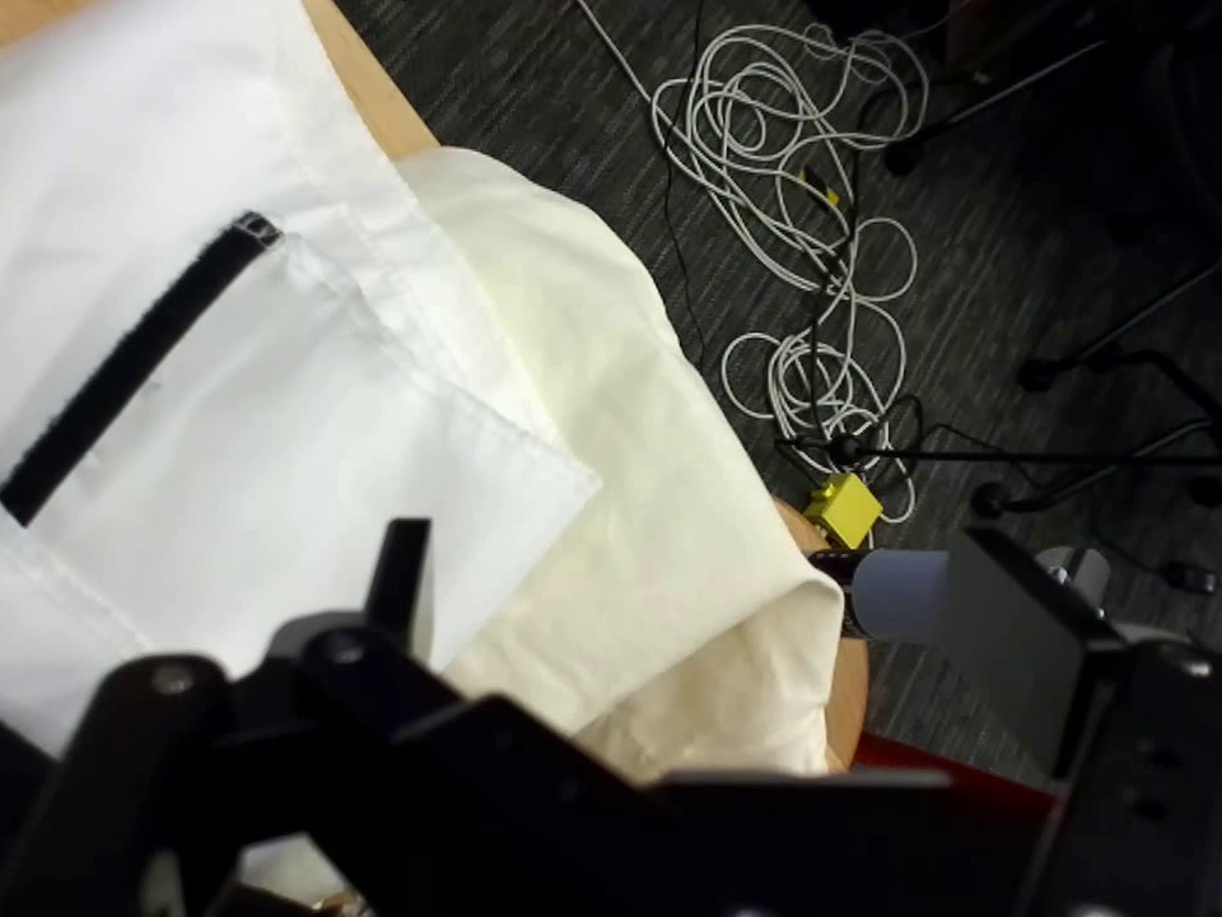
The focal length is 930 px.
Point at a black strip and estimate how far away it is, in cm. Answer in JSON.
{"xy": [247, 237], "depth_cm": 23.4}
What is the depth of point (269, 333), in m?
0.235
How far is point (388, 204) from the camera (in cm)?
34.5
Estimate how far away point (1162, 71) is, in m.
1.417
